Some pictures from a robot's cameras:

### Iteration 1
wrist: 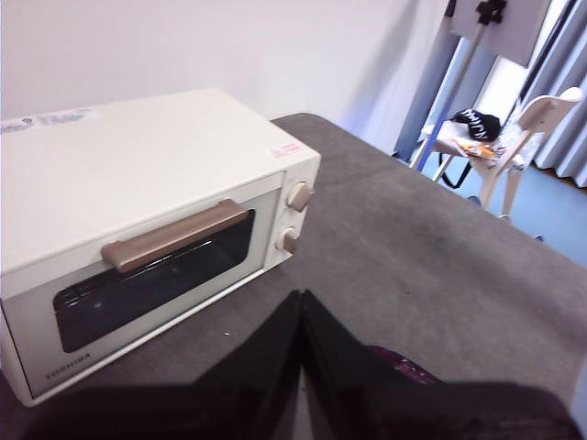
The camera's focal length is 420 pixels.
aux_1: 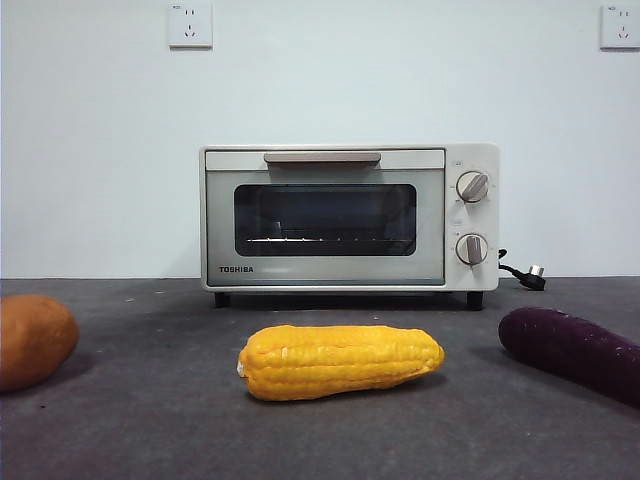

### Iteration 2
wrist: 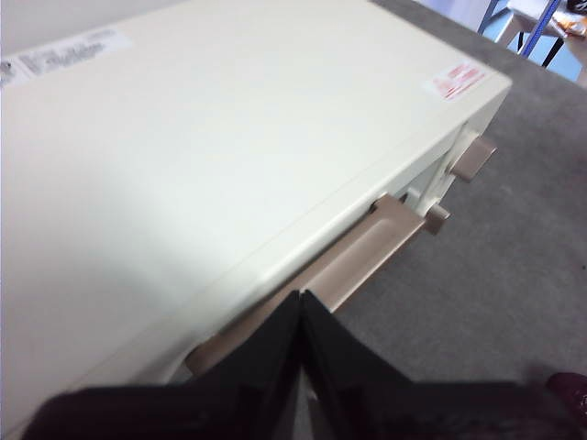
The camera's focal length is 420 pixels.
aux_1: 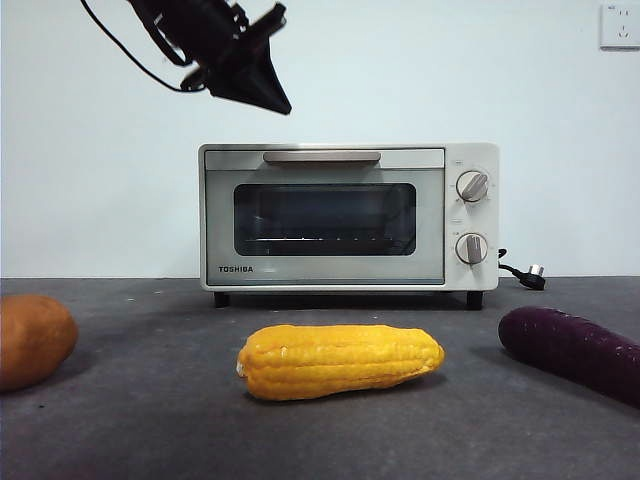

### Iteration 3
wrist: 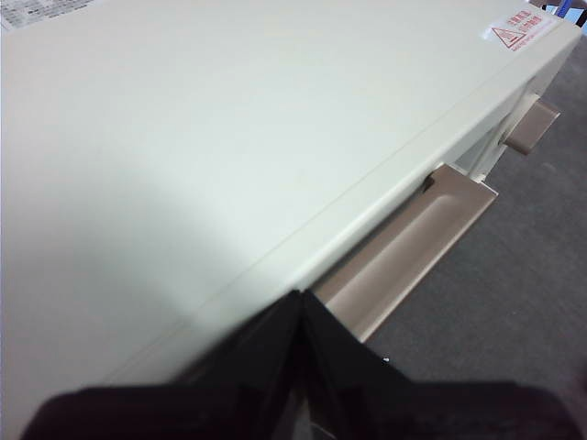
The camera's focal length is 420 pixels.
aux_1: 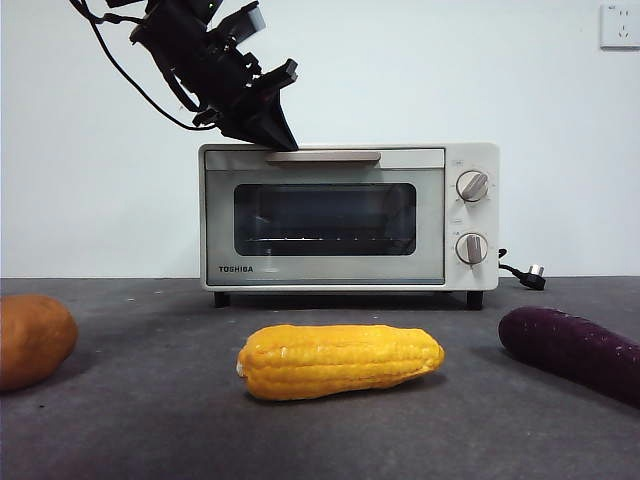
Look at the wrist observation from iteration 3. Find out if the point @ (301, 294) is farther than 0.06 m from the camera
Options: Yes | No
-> Yes
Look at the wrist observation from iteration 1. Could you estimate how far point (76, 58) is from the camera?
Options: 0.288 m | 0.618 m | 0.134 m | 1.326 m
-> 0.618 m
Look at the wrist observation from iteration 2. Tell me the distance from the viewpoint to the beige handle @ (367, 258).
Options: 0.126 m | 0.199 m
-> 0.199 m
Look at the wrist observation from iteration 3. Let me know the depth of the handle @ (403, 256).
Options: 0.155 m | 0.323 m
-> 0.155 m
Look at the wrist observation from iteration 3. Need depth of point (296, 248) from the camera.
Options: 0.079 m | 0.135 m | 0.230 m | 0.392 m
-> 0.135 m
